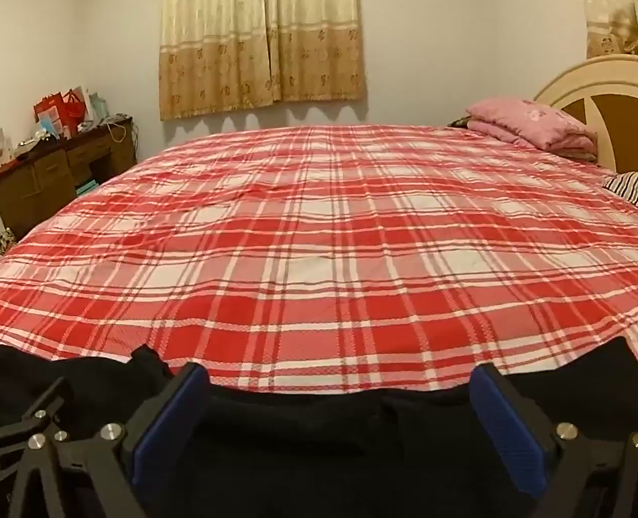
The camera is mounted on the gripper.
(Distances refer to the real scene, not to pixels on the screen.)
**distance the spot at [286, 337] and the spot at [215, 235]**
8.3in

**If I'm looking through this camera, how far away is the spot at [370, 312]?**
9.8in

**At what distance from the camera does the spot at [271, 382] appear?**
7.7in

**In terms of distance to the camera, which is greater: the spot at [322, 311] or the spot at [493, 122]?**
the spot at [493, 122]

**I'd like to know the distance between the spot at [271, 382] and the spot at [493, 122].**
55.4in

**Find the distance between the spot at [322, 311] and the spot at [248, 421].**
4.8in

**What distance separates the spot at [248, 421] from the camera?**
5.8in

